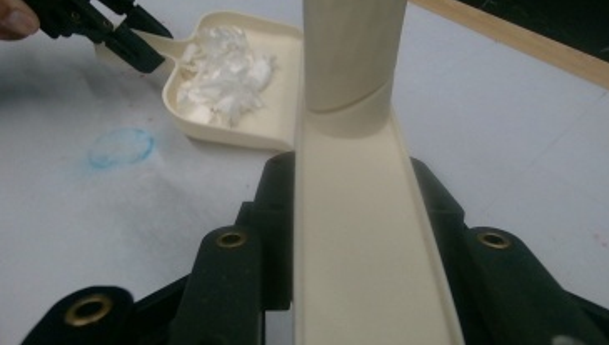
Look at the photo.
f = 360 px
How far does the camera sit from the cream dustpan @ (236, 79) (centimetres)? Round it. It's roughly 31 cm from the lens.
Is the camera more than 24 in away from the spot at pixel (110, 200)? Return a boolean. false
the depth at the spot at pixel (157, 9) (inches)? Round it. Looks like 17 in.
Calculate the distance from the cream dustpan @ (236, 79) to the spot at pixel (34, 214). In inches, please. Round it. I get 7 in.
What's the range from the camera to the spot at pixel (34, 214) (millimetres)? Somewhere near 245 mm.
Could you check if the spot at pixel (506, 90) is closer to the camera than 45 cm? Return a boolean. true
